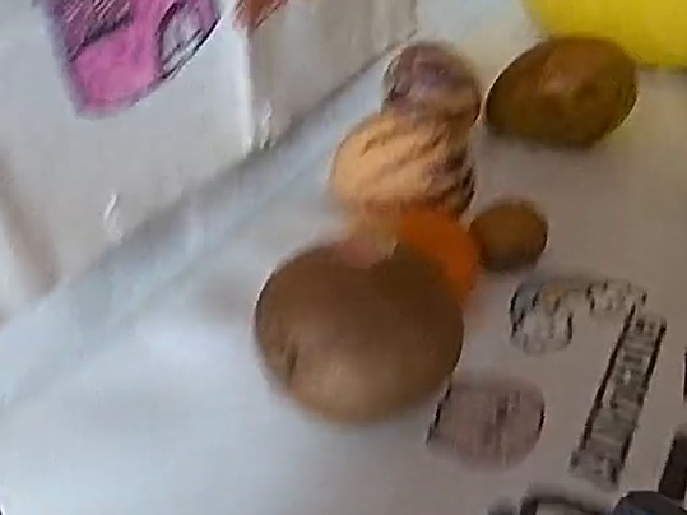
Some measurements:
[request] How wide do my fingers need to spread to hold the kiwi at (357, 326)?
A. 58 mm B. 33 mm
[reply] A
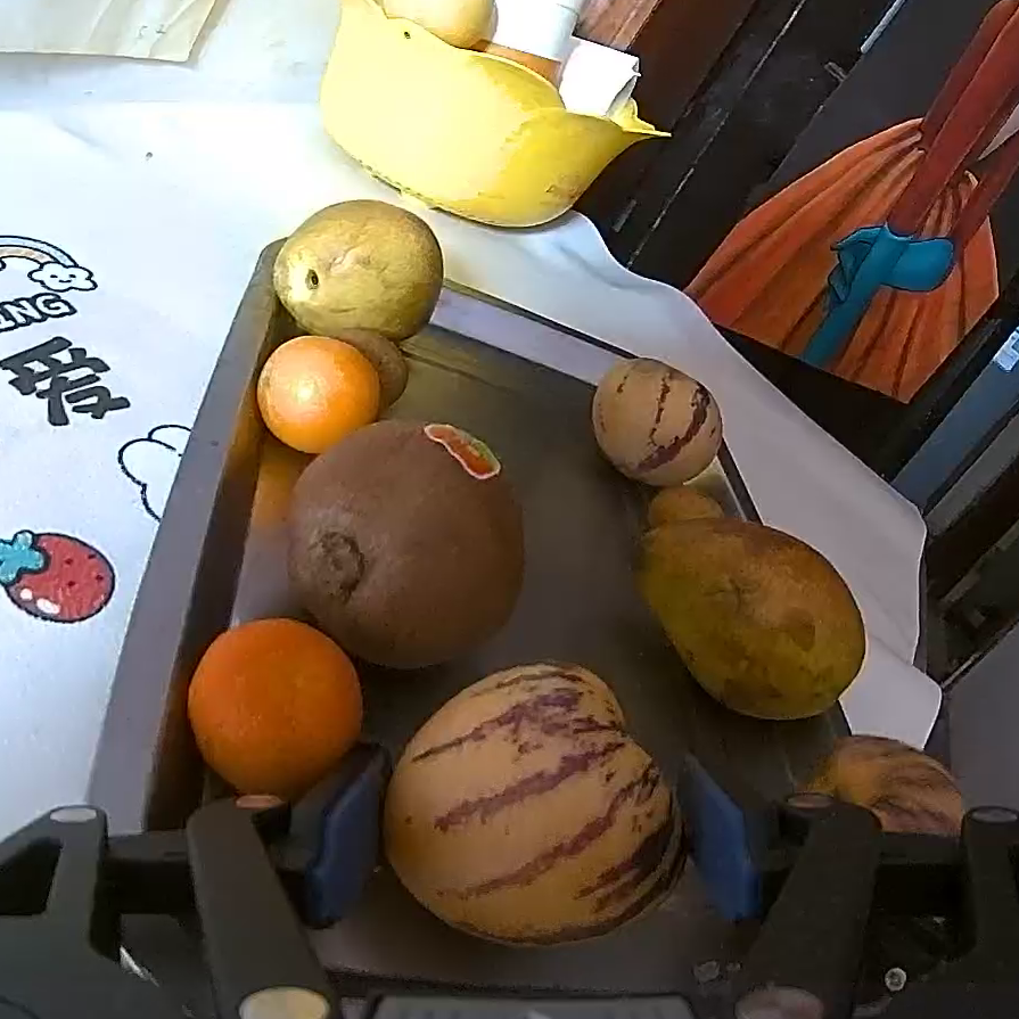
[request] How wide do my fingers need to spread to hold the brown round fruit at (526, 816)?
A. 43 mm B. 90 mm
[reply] A
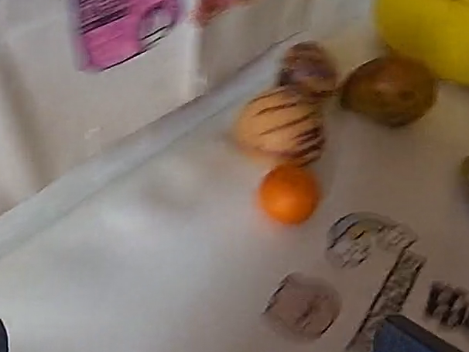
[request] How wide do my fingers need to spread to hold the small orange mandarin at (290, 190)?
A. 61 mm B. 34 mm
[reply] B
